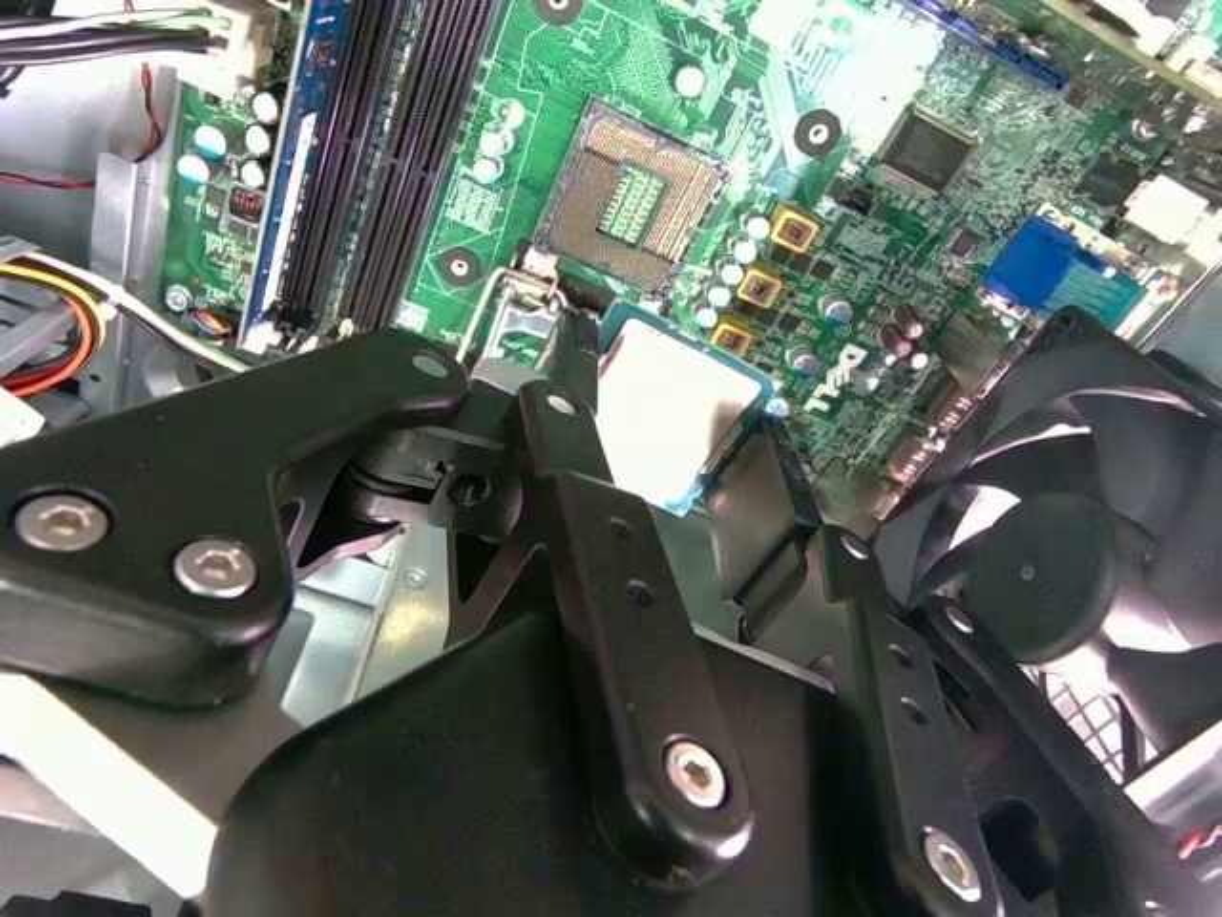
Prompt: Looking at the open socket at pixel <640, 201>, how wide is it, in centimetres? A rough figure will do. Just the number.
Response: 4

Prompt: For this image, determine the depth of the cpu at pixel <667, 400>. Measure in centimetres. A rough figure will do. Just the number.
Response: 15

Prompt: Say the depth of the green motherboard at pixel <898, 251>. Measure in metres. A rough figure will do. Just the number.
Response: 0.22

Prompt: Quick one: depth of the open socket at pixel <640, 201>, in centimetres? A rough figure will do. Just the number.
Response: 21

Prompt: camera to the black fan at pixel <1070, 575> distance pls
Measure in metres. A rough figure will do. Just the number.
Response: 0.15

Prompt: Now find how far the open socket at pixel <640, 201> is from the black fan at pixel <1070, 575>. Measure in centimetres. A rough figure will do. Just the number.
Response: 14

